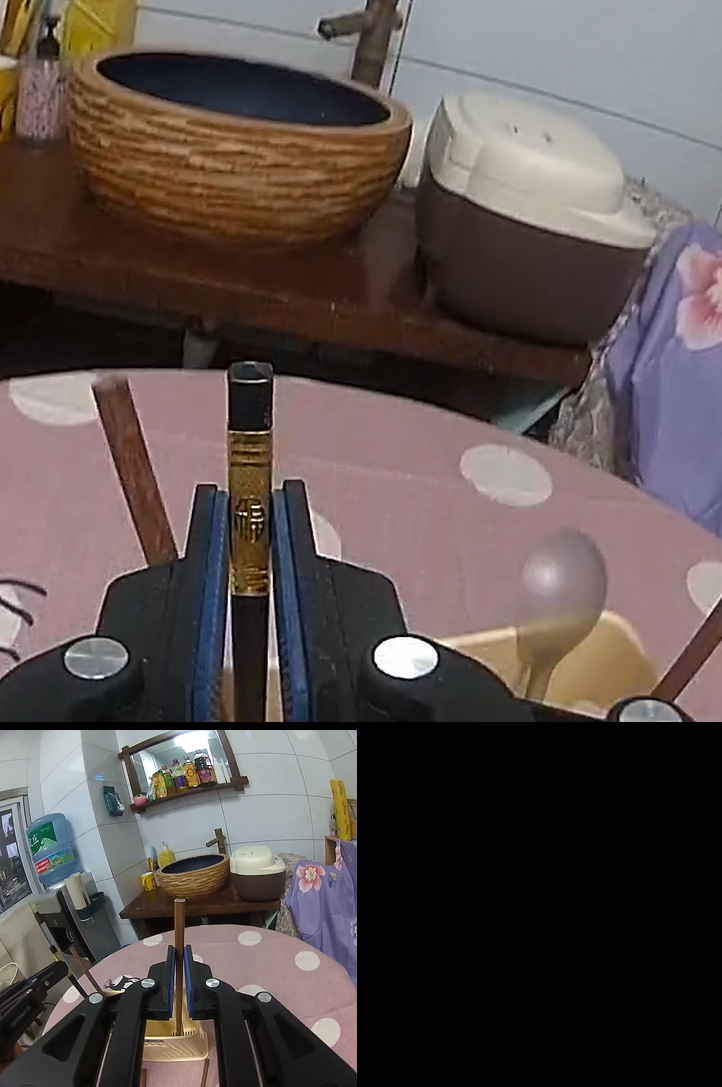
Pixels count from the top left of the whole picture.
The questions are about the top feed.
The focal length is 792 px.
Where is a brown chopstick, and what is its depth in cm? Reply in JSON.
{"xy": [134, 472], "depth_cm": 16.1}
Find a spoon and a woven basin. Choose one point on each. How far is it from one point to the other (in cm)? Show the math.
Spoon: at (566, 582), depth ≈ 21.1 cm
Woven basin: at (237, 145), depth ≈ 71.9 cm
Offset in the image plane ≈ 25.3 cm
Depth offset = 71.9 - 21.1 = 50.8 cm
Straight-line distance = √(offset in the image plane² + depth offset²) = √(25.3² + 50.8²) = 56.8 cm
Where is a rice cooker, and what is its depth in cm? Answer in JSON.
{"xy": [533, 215], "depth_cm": 66.9}
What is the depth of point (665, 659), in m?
0.394
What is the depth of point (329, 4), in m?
1.070
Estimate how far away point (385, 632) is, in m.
0.084
